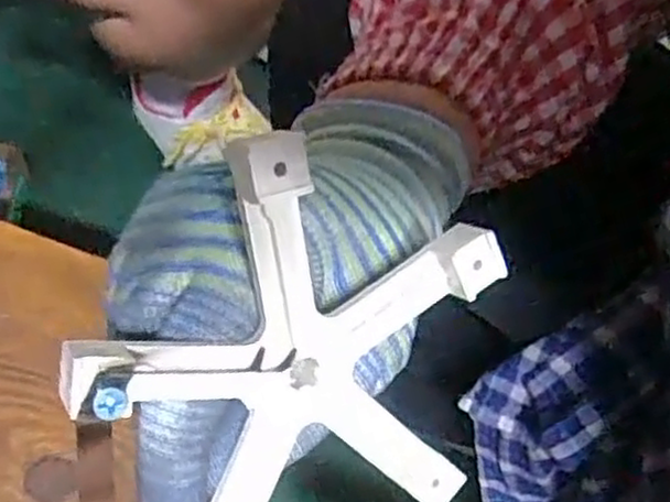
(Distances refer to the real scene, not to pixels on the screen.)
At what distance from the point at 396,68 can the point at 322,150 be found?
0.148 ft

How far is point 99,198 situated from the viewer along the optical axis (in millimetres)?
866

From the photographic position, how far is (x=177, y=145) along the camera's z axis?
79.9cm

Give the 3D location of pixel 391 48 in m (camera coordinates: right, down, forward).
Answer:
(0.019, -0.069, 0.296)

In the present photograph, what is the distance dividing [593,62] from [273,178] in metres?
0.185

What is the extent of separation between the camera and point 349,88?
28.8 cm

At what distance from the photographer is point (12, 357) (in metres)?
0.342

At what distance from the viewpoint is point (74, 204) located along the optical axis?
855 millimetres

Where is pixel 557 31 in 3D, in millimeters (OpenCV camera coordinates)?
(79, -77, 308)

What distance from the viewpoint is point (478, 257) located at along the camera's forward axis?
8.14 inches

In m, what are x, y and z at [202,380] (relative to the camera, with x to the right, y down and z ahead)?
(-0.032, 0.031, 0.187)

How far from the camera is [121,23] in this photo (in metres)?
0.541

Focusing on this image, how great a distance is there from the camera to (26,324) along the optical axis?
0.352 meters

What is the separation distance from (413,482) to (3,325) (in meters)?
0.218

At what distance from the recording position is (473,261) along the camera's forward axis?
20.7 centimetres
